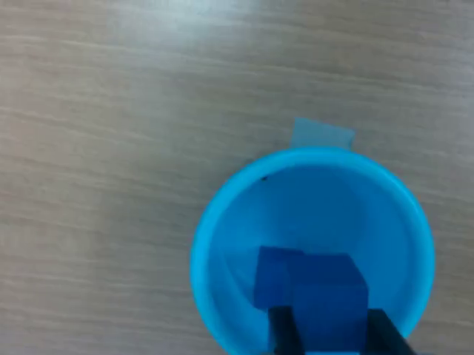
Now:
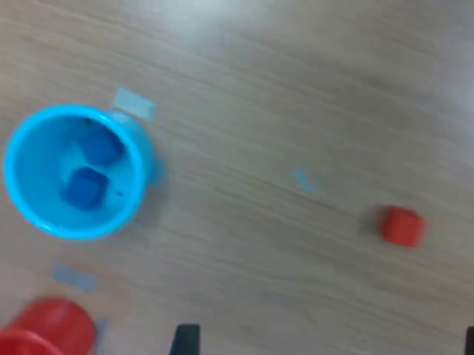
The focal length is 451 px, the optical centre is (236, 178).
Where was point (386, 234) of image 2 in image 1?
out of view
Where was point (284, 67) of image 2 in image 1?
out of view
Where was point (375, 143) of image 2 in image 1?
out of view
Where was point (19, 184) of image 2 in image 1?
[215, 302]
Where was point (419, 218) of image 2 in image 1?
out of view
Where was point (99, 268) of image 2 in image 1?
out of view
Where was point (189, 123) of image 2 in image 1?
[418, 152]
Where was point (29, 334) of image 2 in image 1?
out of view
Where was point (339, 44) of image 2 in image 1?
out of view
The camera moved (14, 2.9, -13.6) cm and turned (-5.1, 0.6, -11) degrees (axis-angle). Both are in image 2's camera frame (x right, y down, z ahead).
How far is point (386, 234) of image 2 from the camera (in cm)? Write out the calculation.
Same point in image 1: out of view, so can't triangulate
Depth by eye: about 38.2 cm
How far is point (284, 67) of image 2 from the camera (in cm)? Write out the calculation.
Same point in image 1: out of view, so can't triangulate
Depth by eye: about 37.0 cm
